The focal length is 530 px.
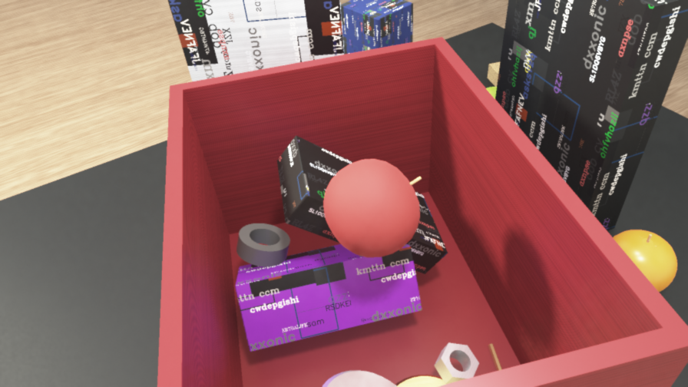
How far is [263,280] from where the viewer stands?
0.50 m

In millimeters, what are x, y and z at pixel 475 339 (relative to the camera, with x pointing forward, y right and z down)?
(547, 137, 152)

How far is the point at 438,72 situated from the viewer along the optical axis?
0.58 metres

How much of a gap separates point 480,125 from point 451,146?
9.1cm

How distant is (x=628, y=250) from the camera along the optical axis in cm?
54.6

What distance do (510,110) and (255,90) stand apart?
1.107ft

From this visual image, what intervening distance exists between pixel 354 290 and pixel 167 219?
7.91 inches

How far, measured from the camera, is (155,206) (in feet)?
2.44

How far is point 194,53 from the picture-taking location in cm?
64.6

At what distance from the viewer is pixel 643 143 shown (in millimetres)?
559

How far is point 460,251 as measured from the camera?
2.090 feet

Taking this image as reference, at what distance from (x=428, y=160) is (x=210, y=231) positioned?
0.30 meters

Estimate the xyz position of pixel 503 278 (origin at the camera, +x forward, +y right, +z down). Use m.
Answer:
(0.521, 0.157, 0.084)

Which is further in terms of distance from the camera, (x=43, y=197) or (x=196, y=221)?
(x=43, y=197)

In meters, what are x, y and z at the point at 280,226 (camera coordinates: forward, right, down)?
(0.691, -0.083, 0.044)

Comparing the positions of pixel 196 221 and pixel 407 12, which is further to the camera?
pixel 407 12

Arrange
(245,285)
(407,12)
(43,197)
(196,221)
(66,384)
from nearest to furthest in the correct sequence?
(196,221)
(245,285)
(66,384)
(407,12)
(43,197)

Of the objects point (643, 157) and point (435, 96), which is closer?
point (435, 96)

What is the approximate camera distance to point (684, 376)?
19.87 inches

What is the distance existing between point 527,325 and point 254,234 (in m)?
0.29

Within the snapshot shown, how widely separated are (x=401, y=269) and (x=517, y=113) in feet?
0.94

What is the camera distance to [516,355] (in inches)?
20.83

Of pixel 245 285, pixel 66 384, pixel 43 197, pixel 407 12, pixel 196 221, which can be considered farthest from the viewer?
pixel 43 197
